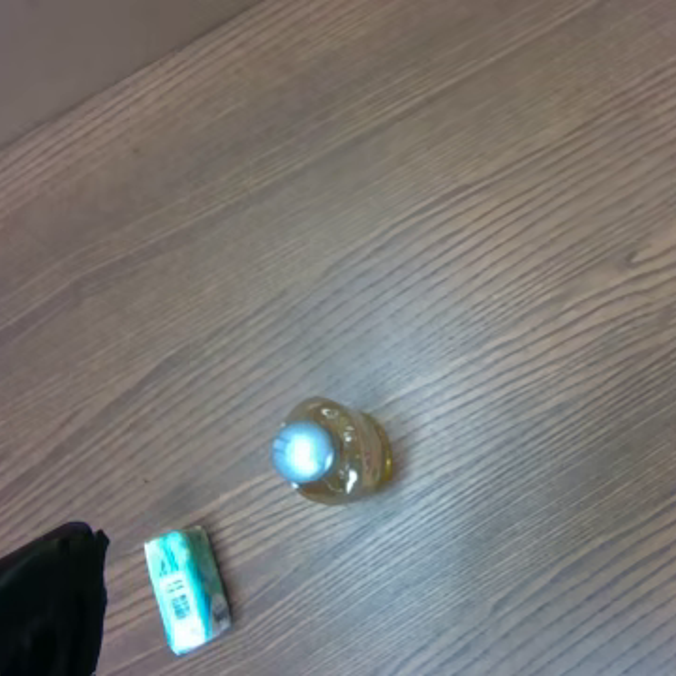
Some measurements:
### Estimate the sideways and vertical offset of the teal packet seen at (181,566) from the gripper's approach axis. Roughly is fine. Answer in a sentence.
To line the gripper up with the teal packet seen at (181,566) in its own frame, it should move 16 cm left and 24 cm down.

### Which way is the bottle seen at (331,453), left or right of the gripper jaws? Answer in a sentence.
To line up with the bottle seen at (331,453), the gripper must shift left.

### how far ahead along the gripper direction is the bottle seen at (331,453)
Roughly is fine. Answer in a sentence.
Along where the gripper points, the separation between its tips and the bottle seen at (331,453) is 24 cm.

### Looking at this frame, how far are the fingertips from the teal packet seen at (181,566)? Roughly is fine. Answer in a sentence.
Right now, the teal packet seen at (181,566) is 37 cm from the gripper tips.

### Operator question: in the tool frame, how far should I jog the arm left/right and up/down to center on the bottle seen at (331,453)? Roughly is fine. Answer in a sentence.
The alignment correction needed for the bottle seen at (331,453) in the gripper frame is 6 cm left and 15 cm down.

